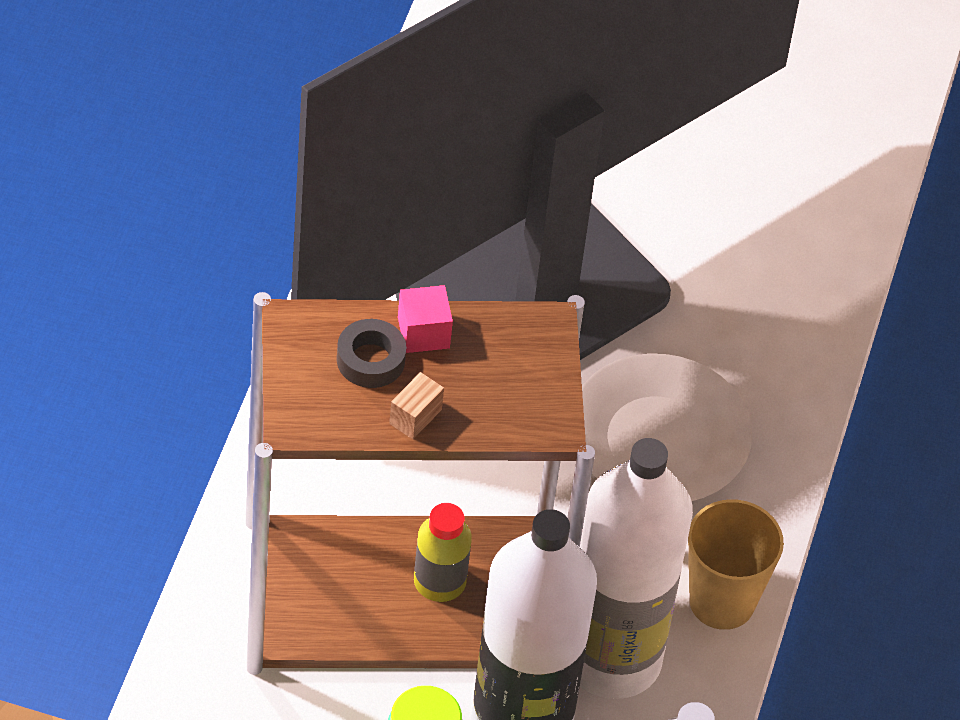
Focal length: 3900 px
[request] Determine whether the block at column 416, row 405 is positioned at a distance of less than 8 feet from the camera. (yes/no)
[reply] no
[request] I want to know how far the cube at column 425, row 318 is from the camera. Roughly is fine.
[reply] approximately 10 feet
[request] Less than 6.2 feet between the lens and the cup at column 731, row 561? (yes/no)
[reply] no
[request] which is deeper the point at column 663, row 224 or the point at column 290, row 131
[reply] the point at column 290, row 131
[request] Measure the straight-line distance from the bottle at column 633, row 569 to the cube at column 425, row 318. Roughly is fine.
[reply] approximately 1 foot
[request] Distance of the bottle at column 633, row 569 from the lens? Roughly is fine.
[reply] approximately 11 feet
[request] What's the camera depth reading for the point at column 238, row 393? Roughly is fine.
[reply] approximately 14 feet
